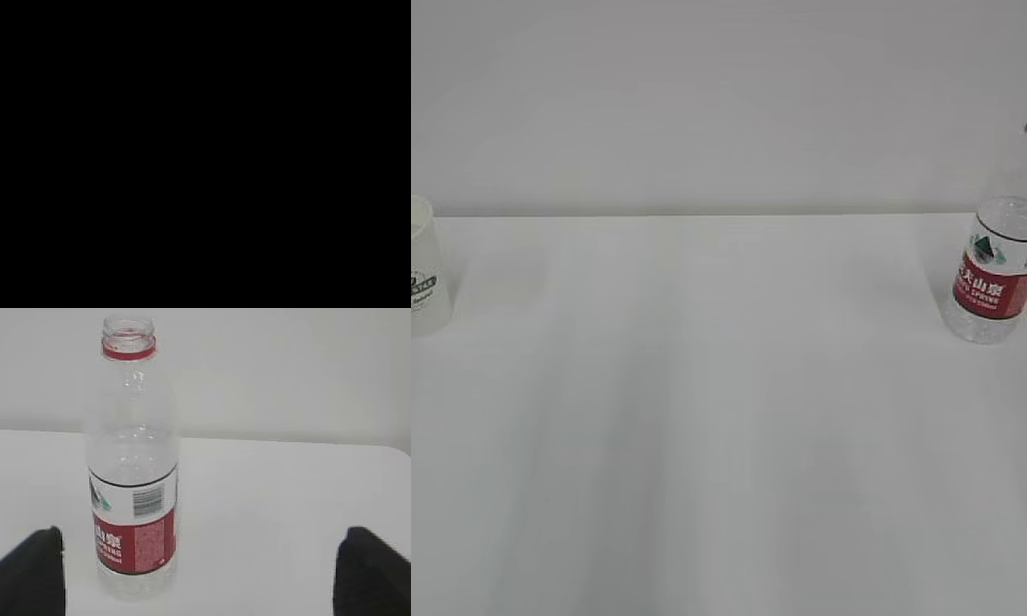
* **the bottle at 133,510 horizontal side vs hand:** left
* **the bottle at 133,510 approach depth from the jaw tips:** 20cm
